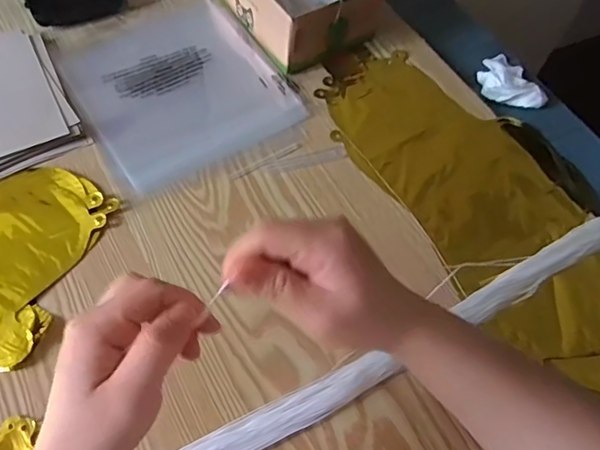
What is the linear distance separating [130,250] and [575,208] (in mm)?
436

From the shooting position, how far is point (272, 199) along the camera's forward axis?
50.7cm

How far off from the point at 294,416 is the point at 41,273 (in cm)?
25.8

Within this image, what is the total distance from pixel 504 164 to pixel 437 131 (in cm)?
7.4

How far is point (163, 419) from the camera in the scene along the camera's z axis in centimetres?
37.9

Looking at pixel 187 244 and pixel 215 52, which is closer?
pixel 187 244

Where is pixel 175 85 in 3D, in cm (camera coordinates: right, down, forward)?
(-14.1, -15.3, 57.8)

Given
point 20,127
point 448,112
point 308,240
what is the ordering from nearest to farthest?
point 308,240 < point 20,127 < point 448,112

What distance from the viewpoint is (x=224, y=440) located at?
36.4cm

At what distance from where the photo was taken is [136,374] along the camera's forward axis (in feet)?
0.686

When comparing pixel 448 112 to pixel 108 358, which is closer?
pixel 108 358

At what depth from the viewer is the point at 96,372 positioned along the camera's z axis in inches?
8.25

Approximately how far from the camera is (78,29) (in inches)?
24.38

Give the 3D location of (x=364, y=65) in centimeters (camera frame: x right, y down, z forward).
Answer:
(7.0, -18.0, 62.2)

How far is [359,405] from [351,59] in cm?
40.3

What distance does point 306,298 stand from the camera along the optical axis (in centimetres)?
24.8

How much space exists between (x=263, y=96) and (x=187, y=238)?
0.197m

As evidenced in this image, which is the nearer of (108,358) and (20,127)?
(108,358)

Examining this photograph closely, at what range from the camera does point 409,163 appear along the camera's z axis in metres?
0.543

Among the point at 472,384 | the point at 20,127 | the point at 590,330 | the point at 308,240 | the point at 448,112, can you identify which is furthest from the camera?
the point at 448,112

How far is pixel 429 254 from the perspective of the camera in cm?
49.0

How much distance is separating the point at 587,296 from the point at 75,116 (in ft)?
1.720

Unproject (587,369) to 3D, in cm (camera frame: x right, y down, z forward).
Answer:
(23.6, 12.2, 43.7)
